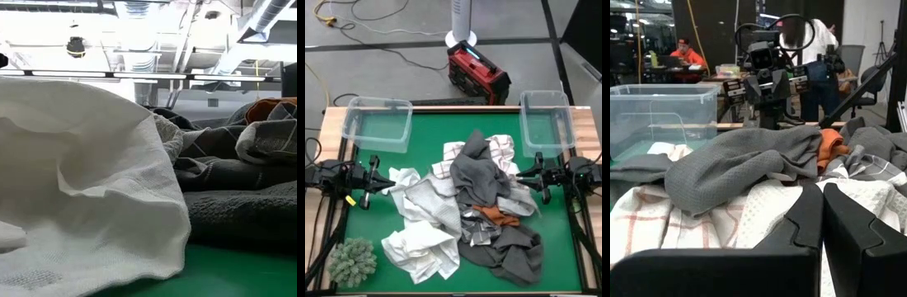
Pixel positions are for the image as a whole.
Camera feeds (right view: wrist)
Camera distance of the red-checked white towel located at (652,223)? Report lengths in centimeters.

32.2

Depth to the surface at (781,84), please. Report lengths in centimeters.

53.5

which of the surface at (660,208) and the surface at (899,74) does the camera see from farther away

surface at (899,74)

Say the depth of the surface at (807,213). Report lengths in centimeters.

7.5

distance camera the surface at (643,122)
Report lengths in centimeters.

61.2

